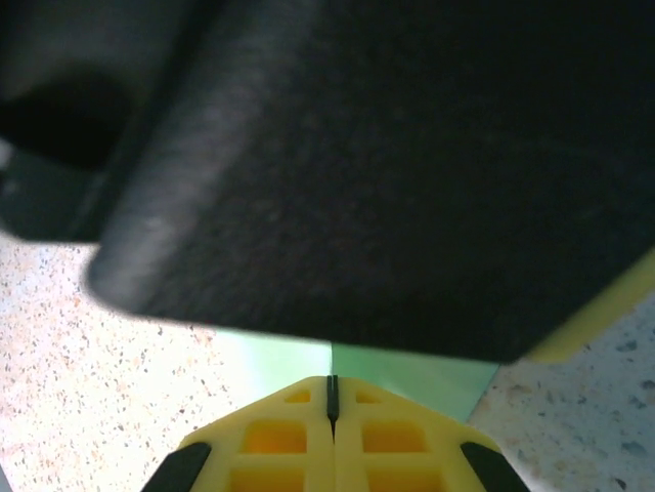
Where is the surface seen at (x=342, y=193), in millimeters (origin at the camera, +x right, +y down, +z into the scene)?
(1, -3, 24)

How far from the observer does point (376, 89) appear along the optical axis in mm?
22

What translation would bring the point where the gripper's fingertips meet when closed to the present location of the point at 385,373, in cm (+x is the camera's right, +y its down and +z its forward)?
(1.4, -0.1, 1.5)

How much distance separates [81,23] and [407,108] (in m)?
0.021

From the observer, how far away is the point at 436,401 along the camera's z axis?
10.1cm

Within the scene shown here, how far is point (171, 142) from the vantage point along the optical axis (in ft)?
0.076

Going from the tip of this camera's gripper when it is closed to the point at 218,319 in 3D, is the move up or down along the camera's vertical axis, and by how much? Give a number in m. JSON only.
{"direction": "up", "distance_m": 0.030}

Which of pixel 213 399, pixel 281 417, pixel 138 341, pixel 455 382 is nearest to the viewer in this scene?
pixel 281 417

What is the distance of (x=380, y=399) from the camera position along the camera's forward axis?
7.8 cm

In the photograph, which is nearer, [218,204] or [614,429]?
[218,204]

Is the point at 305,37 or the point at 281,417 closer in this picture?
the point at 305,37

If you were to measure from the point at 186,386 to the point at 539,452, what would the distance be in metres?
0.123

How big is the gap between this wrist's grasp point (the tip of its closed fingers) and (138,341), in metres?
0.115

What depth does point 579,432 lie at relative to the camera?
85mm

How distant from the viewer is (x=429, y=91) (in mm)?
22

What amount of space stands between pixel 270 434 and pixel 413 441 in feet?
0.083

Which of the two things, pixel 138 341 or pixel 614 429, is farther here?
pixel 138 341

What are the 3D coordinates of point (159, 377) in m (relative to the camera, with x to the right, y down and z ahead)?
(-0.070, 0.053, 0.165)

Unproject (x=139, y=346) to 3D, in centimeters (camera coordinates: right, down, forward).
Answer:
(-8.1, 4.2, 17.1)

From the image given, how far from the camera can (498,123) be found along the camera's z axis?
0.076 feet

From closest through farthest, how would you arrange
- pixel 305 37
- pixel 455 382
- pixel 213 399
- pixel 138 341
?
pixel 305 37 → pixel 455 382 → pixel 213 399 → pixel 138 341

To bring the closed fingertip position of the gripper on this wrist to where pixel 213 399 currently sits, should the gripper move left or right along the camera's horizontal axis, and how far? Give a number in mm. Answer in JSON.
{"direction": "left", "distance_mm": 44}

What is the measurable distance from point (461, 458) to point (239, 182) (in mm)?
54

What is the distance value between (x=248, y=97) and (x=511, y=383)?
9.3 centimetres

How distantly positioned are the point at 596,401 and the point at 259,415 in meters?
0.069

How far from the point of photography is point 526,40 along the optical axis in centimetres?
2.1

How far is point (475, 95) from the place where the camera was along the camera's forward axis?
2.2 centimetres
